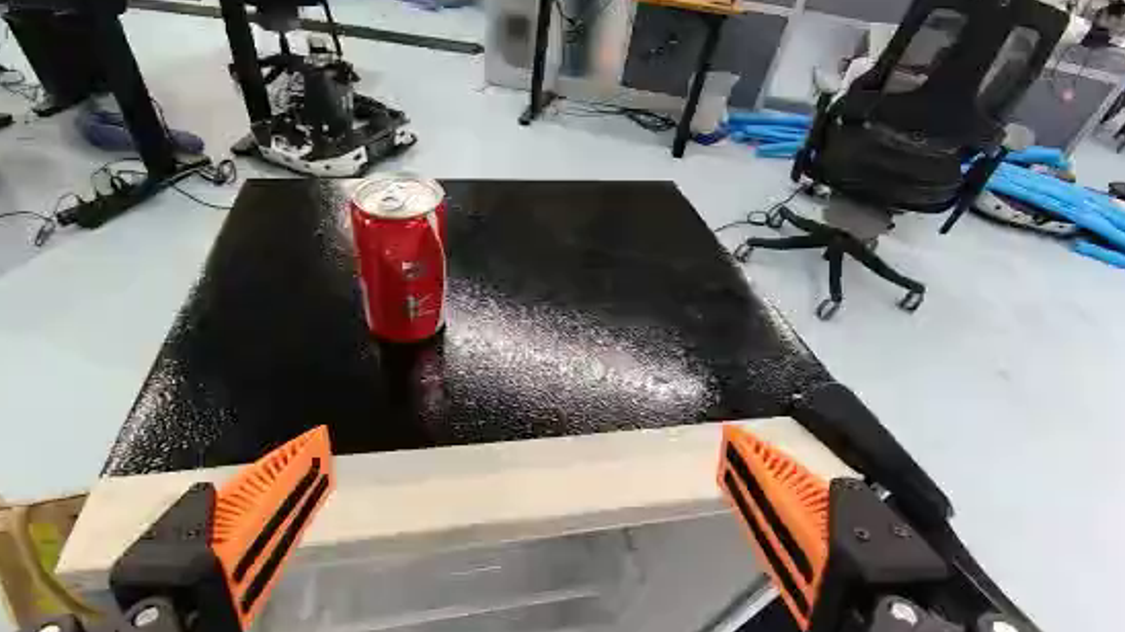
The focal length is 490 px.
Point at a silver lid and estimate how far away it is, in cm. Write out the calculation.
Position in the image: (393, 198)
Edges: (354, 196), (442, 196)
Size in the image = 442 - 354 = 88 px
True size ≈ 5.3 cm
Depth = focal length · true size / size in the image = 490 · 5.3 / 88 = 29.5 cm
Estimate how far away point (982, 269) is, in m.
2.074
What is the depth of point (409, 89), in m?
3.049
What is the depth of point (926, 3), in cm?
127.4
